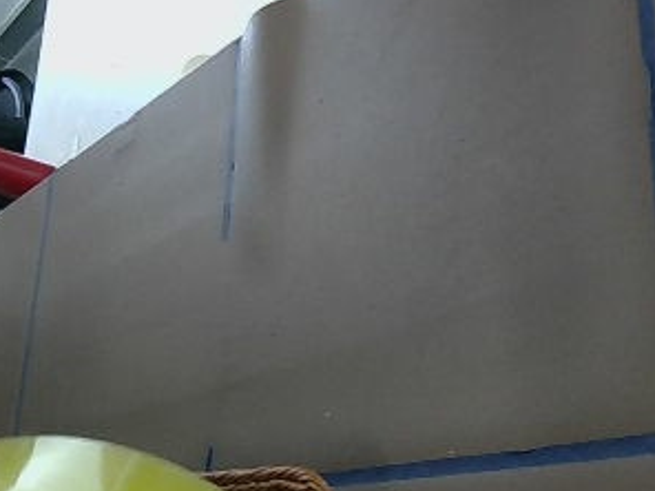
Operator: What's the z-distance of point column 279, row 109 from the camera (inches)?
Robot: 32.5 in
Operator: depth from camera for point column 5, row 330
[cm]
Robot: 121.1 cm
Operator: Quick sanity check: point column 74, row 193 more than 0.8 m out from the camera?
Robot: yes
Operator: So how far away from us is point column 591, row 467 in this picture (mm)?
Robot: 506 mm
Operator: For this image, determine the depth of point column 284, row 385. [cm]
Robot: 72.3 cm
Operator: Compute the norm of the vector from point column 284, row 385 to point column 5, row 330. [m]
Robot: 0.605 m
